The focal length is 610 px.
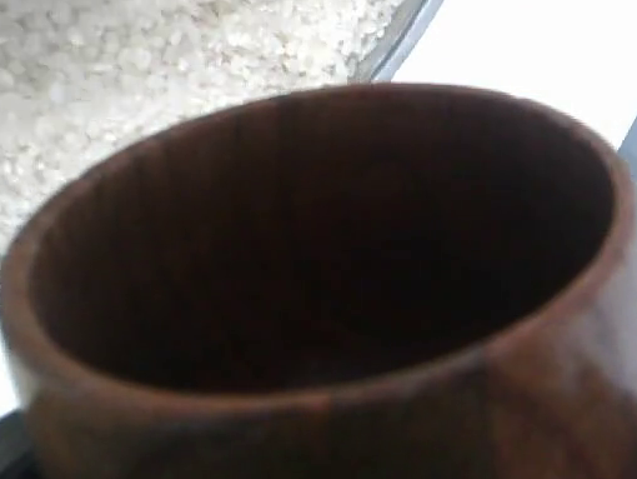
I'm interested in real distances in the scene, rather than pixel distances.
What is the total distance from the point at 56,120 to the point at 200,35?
0.125ft

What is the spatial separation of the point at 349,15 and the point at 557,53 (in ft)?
0.54

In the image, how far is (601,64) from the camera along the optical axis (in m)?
0.32

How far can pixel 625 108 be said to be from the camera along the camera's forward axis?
1.214ft

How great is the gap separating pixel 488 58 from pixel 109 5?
17.6 centimetres

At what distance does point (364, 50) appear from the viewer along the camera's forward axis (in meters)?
0.18

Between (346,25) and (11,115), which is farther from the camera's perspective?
(346,25)

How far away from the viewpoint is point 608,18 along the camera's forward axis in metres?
0.30

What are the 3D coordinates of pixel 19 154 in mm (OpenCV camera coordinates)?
(-66, -19, 140)

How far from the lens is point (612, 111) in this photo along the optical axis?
1.192 feet

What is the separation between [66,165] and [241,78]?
4.8 cm

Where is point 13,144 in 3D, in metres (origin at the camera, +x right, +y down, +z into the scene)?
(-0.066, -0.021, 0.138)

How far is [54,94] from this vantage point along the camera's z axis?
0.14 meters

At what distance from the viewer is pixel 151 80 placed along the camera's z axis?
147 millimetres

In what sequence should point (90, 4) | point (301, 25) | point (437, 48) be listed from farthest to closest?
point (437, 48) → point (301, 25) → point (90, 4)

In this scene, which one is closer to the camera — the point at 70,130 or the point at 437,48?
the point at 70,130

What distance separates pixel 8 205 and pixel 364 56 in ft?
0.33

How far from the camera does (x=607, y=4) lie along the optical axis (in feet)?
0.95

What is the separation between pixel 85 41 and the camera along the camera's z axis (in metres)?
0.14

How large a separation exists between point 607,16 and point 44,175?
271 mm

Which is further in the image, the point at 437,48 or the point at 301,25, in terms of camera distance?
the point at 437,48

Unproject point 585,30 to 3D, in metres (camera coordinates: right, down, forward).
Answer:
(0.129, -0.101, 0.293)

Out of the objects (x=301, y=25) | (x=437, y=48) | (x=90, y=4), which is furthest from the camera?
(x=437, y=48)
